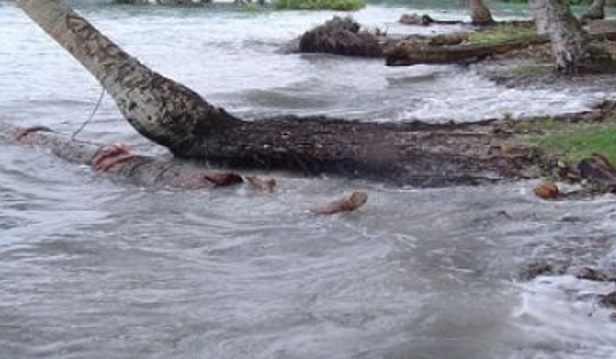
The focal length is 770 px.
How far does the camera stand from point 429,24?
28578mm

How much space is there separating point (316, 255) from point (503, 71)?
9123 millimetres

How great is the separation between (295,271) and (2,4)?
4784 centimetres

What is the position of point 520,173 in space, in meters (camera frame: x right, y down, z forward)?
(1.74, -0.05, 6.19)

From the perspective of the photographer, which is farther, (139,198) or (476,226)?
(139,198)

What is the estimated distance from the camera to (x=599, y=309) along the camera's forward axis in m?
3.57

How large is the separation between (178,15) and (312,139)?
117 feet

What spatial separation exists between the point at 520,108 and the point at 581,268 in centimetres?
553

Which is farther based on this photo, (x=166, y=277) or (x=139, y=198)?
(x=139, y=198)

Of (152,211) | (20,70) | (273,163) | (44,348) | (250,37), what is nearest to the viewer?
(44,348)

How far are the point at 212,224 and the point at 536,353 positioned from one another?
2.85 m

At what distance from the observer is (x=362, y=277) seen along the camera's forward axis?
4316 mm

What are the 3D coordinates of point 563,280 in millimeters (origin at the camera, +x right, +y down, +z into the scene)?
(1341, 534, 3970)

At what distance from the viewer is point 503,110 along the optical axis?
369 inches

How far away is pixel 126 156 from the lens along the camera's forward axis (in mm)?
7239

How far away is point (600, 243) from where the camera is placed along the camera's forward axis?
4423mm

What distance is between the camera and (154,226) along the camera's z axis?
5.57 metres

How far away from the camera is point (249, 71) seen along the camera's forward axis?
16357 millimetres

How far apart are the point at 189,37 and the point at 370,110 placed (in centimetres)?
1665

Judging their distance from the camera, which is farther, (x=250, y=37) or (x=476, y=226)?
(x=250, y=37)

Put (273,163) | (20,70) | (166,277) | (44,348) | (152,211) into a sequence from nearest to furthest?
(44,348) < (166,277) < (152,211) < (273,163) < (20,70)

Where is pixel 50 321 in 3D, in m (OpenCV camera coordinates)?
(-1.26, 0.70, 3.97)

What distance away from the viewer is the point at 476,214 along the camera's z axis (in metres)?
5.25
